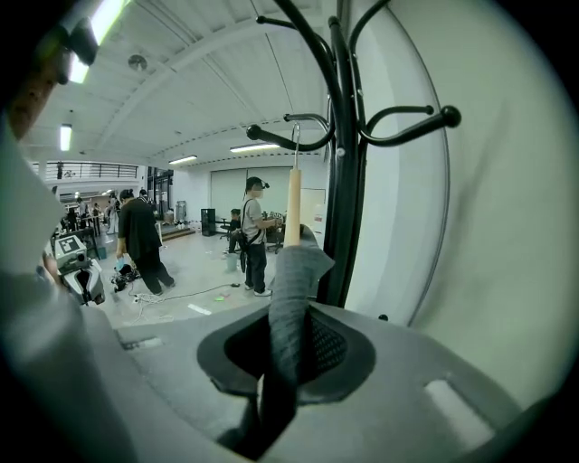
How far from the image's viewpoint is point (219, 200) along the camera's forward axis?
4.462m

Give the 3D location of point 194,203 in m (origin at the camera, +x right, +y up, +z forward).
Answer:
(-3.650, 1.064, 4.538)

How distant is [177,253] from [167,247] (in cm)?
72.0

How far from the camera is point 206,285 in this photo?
1851 millimetres

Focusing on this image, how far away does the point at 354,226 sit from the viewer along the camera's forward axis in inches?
7.14

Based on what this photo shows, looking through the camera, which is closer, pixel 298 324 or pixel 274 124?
pixel 298 324

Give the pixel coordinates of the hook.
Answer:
(296, 136)

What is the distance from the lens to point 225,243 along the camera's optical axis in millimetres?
3855

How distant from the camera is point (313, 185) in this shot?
3.930 meters

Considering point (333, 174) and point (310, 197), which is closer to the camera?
point (333, 174)

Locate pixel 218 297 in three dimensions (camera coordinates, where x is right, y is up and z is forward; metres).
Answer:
(-0.989, -0.908, 1.638)

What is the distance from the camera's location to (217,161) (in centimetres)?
416.7

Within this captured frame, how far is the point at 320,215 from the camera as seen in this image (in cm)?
198.4

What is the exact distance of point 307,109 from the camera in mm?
1845

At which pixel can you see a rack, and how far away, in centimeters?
[344, 180], 16.6 centimeters

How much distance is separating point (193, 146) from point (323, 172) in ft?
12.411

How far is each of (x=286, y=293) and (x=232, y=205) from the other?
4.875m

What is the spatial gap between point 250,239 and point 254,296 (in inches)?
32.74

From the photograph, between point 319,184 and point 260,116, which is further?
point 319,184
